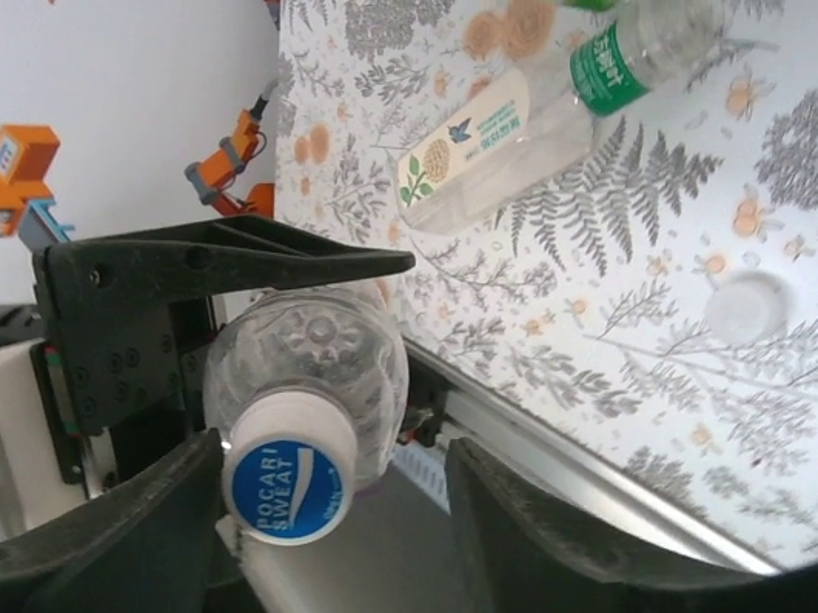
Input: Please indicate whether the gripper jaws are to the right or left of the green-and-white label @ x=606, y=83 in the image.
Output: left
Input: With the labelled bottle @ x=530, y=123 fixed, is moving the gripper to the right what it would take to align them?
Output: Yes
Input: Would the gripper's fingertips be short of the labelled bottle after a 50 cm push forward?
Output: No
